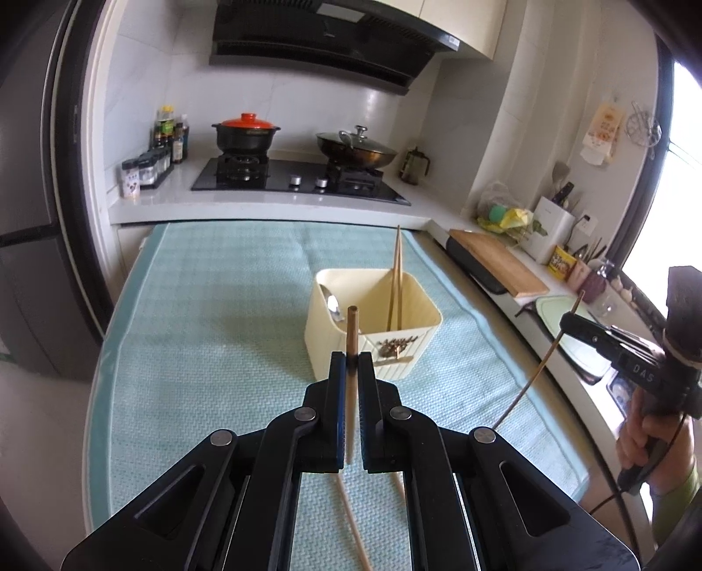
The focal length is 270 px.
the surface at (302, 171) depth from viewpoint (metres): 0.983
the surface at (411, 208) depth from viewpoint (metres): 0.927
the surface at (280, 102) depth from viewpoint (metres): 0.952
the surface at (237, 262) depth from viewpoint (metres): 0.549
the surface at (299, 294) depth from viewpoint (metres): 0.522
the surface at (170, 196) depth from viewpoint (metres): 0.613
